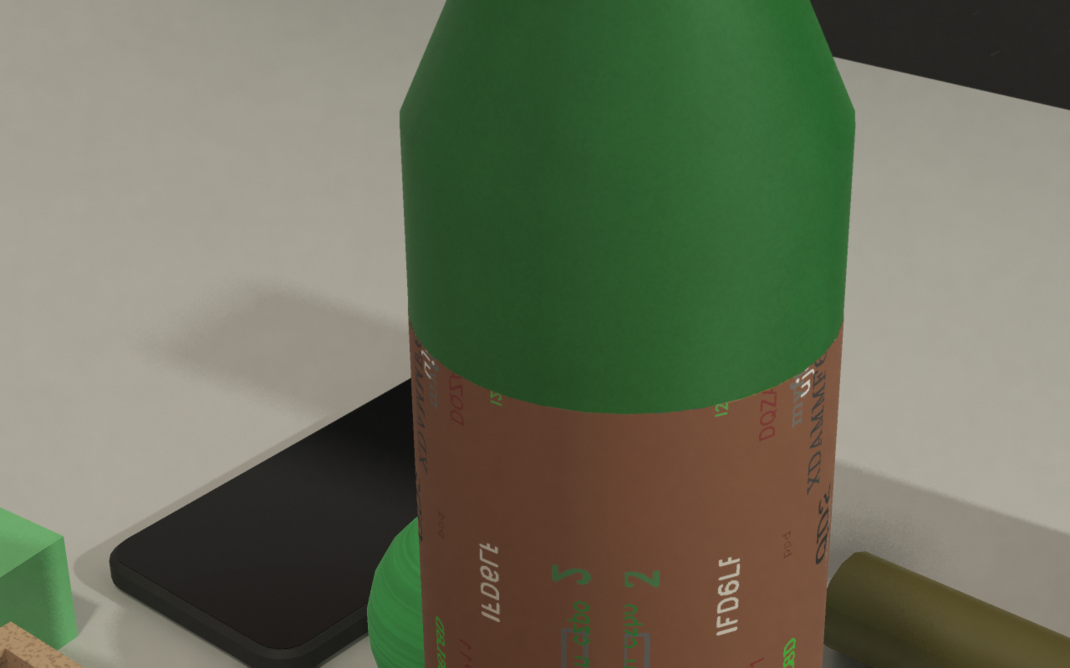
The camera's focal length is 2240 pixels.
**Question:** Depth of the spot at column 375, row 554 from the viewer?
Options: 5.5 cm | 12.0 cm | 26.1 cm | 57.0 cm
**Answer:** 57.0 cm

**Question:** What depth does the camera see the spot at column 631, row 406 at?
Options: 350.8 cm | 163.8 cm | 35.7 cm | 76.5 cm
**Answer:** 35.7 cm

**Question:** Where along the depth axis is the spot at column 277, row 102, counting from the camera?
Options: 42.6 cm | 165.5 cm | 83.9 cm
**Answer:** 83.9 cm

